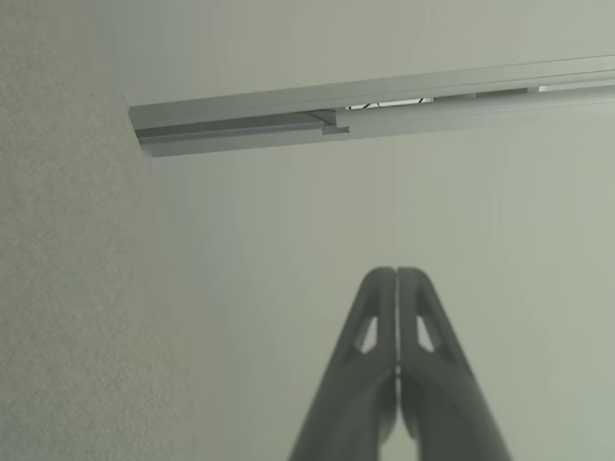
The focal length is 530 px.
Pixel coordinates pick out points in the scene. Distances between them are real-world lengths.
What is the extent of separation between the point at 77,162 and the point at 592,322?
804 mm

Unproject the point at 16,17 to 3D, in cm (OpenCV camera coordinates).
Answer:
(-13.5, -10.0, 27.6)

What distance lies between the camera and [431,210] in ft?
2.423

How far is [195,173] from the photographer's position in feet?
2.437

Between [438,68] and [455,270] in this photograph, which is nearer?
[438,68]

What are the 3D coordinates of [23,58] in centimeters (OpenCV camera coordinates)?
(-13.2, -8.1, 27.7)

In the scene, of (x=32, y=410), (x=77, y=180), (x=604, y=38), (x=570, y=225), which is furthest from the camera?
(x=570, y=225)

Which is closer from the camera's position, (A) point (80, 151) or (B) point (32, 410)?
(B) point (32, 410)

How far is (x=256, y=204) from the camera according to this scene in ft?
2.480

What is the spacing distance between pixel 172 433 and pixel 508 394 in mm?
713

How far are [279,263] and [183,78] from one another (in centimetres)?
28.5

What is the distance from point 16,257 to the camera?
248mm

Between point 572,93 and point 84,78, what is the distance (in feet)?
1.858

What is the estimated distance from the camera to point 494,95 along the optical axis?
65.9cm

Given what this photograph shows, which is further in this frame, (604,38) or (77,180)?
(604,38)

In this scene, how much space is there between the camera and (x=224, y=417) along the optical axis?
488mm

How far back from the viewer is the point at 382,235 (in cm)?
76.4

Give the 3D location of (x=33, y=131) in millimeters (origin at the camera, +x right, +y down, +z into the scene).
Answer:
(-127, -46, 275)

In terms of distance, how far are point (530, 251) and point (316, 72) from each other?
407mm

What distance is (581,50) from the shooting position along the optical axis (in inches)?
23.84

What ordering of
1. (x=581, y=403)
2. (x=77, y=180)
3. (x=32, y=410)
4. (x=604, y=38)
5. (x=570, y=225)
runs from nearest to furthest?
(x=32, y=410) → (x=77, y=180) → (x=604, y=38) → (x=570, y=225) → (x=581, y=403)

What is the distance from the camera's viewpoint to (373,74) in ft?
2.114

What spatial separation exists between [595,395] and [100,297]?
906mm
